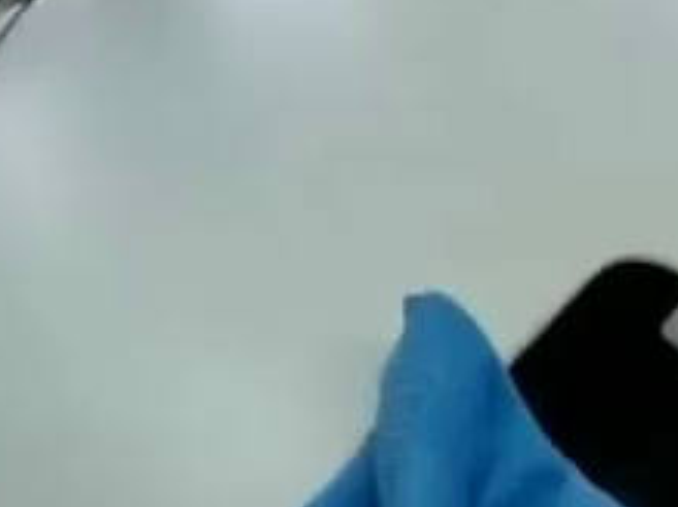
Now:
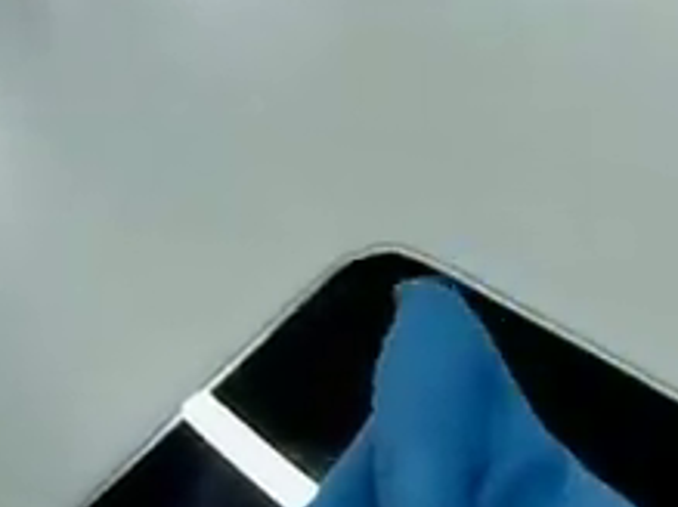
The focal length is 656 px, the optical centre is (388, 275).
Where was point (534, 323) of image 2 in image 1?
out of view
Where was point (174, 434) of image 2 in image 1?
hidden
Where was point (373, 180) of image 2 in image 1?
[603, 196]
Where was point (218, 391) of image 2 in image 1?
hidden
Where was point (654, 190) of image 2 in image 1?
out of view
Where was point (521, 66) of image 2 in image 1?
out of view
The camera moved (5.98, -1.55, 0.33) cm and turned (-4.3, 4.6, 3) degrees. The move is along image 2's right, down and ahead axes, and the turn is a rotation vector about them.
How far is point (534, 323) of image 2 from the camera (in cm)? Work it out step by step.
Same point in image 1: out of view, so can't triangulate
Depth: about 16.7 cm
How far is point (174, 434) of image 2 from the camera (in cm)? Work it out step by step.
Same point in image 1: hidden, so can't triangulate
Depth: about 15.5 cm
